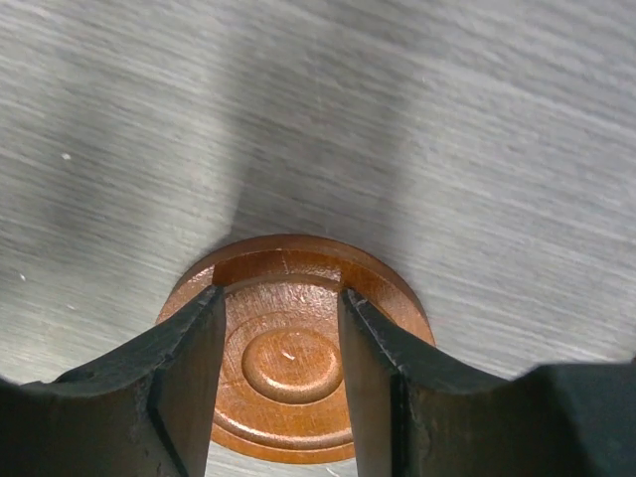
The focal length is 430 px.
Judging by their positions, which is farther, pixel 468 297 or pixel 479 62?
pixel 468 297

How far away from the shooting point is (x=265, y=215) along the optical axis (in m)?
0.146

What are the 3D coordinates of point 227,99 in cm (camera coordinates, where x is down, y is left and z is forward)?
(-4.2, 2.8, 12.8)

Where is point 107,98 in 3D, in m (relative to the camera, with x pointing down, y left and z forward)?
(-0.043, 0.065, 0.128)

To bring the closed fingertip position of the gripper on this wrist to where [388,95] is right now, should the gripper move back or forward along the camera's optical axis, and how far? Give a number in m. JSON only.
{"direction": "back", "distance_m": 0.021}

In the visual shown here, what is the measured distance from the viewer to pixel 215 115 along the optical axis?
0.427ft

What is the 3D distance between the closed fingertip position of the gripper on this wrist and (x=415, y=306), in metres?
0.049

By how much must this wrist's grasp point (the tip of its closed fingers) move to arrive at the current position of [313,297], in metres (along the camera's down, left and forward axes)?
(0.001, -0.011, 0.002)

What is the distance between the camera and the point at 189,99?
0.128 m

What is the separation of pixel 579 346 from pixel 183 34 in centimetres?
17.7

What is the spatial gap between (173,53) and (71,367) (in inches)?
5.61

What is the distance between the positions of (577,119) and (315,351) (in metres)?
0.114

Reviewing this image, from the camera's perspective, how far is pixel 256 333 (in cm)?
15.9

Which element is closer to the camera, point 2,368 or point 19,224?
point 19,224

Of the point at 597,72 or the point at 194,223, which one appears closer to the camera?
the point at 597,72

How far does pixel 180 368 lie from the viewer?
83mm

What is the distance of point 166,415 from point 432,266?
10.8cm

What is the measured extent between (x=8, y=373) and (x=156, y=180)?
0.417ft

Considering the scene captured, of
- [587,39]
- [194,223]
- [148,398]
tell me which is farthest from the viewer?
[194,223]

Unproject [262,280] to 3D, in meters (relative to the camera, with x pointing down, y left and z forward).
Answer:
(0.015, 0.019, 0.149)

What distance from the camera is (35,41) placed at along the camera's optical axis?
0.120 metres

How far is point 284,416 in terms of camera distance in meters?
0.178

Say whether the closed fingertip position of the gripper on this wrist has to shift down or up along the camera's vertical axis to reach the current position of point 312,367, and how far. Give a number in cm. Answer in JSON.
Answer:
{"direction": "down", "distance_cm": 3.0}

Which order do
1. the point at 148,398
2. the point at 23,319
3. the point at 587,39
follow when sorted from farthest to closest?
the point at 23,319, the point at 587,39, the point at 148,398

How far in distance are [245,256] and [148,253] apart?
38 mm

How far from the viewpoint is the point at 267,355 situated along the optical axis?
6.49 inches

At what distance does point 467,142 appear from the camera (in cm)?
13.3
